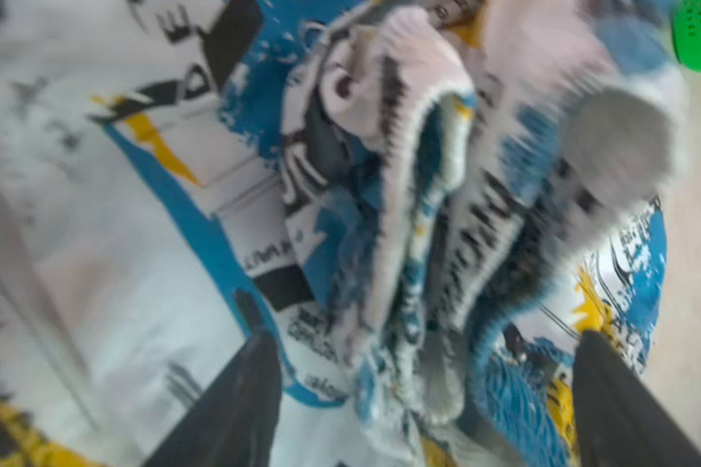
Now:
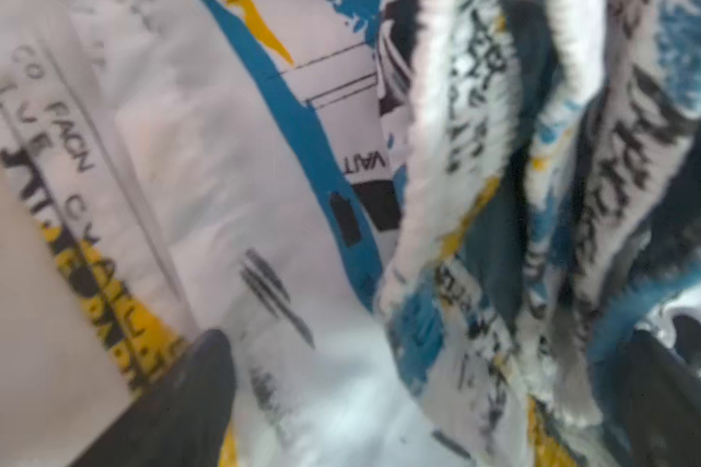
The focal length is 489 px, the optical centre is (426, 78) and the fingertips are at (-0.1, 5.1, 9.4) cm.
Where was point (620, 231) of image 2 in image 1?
[479, 278]
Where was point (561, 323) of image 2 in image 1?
[431, 346]
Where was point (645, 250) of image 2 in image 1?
[495, 285]
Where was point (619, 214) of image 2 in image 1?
[477, 266]
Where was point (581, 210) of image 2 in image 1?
[442, 262]
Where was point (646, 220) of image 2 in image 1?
[497, 269]
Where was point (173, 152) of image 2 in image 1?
[95, 289]
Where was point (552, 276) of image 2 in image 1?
[422, 310]
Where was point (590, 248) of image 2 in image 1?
[456, 291]
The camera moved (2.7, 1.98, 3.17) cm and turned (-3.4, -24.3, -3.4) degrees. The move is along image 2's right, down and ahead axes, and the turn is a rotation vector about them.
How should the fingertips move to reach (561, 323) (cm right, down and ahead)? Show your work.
In image 1: (431, 346)
Lens distortion: small
With the camera's turn undone = (431, 346) rotated by (3.4, 24.3, 3.4) degrees = (632, 338)
Disparity in x = 632 - 561 = 71 px
Pixels from centre = 632 - 426 = 206 px
Depth = (focal length * move right - pixels from centre * move ahead) / disparity = (489 * 2.7 - 206 * 3.17) / 71 = (1320.3 - 653.02) / 71 = 667.28 / 71 = 9.4 cm
Right of the camera: about 2.6 cm
Down from the camera: about 4.4 cm
From the fingertips = (right, down, depth) - fingertips = (2.6, 4.4, 9.4) - (-0.1, 5.1, 9.4) = (2.7, -0.7, 0.0) cm
Between the fingers? maybe
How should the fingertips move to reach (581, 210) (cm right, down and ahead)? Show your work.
In image 1: (442, 262)
Lens distortion: small
With the camera's turn undone = (442, 262) rotated by (3.4, 24.3, 3.4) degrees = (652, 254)
Disparity in x = 652 - 581 = 71 px
Pixels from centre = 652 - 426 = 226 px
Depth = (focal length * move right - pixels from centre * move ahead) / disparity = (489 * 2.7 - 226 * 3.17) / 71 = (1320.3 - 716.42) / 71 = 603.88 / 71 = 8.5 cm
Right of the camera = (x - centre x) * depth / focal length = (581 - 426) * 8.5 / 489 = 2.7 cm
Down from the camera = (y - centre y) * depth / focal length = (210 - 78) * 8.5 / 489 = 2.3 cm
From the fingertips = (right, down, depth) - fingertips = (2.7, 2.3, 8.5) - (-0.1, 5.1, 9.4) = (2.8, -2.8, -0.9) cm
Between the fingers? no
